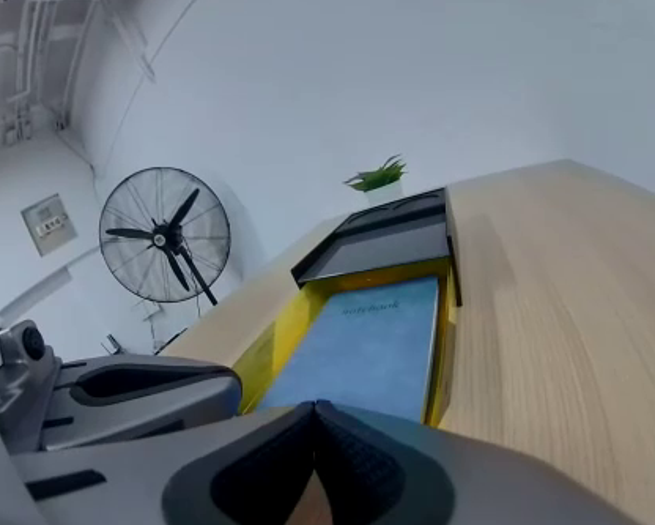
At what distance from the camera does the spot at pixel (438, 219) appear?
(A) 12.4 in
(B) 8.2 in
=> A
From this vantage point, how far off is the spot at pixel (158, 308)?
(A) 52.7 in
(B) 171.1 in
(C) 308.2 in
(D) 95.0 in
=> D
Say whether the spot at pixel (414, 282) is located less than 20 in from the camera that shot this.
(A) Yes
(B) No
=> A
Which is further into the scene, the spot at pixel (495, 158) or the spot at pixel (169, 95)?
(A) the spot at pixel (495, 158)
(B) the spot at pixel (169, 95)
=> B
